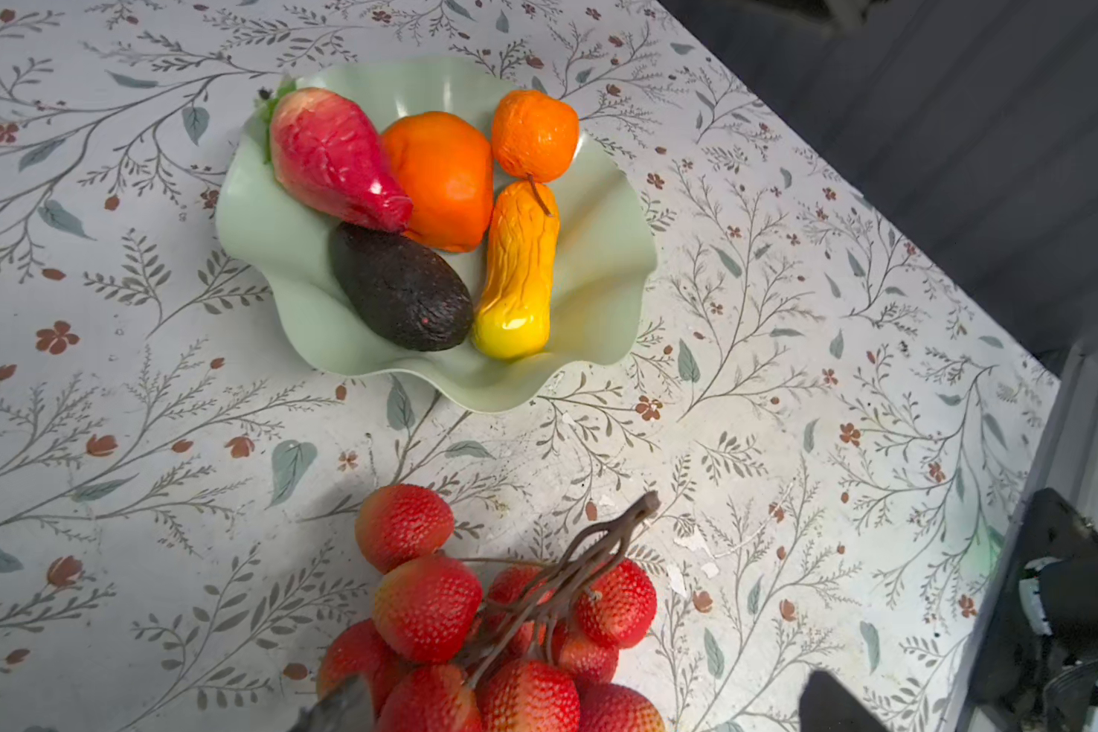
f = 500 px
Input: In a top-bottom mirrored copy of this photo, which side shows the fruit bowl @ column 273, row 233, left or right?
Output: left
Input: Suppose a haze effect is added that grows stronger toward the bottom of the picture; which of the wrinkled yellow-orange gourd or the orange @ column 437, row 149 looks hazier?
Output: the wrinkled yellow-orange gourd
